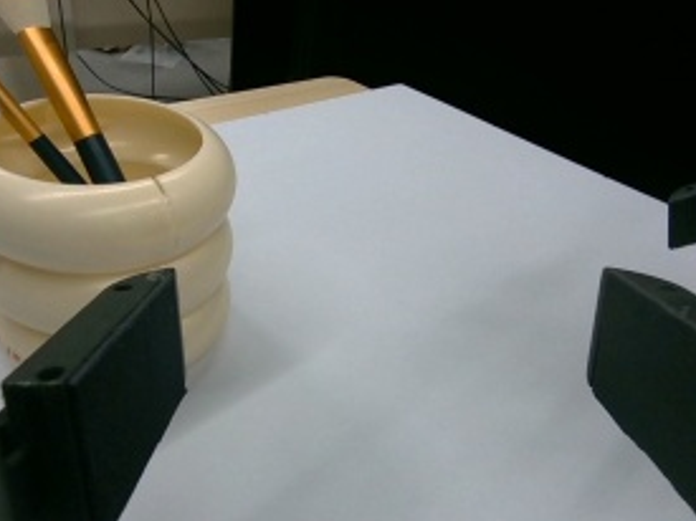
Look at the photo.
the cream ringed holder @ (94,226) distance from lens - 177 mm
far object point (542,208) vs point (565,433) - Point (542,208)
greater camera distance (point (36,125), point (674,431)) - Point (36,125)
point (512,474) z distance from camera - 234 mm
point (466,456) depth - 238 mm
point (532,304) z distance from camera - 334 mm
the cream ringed holder @ (94,226) ↔ point (565,433) distance - 221 mm
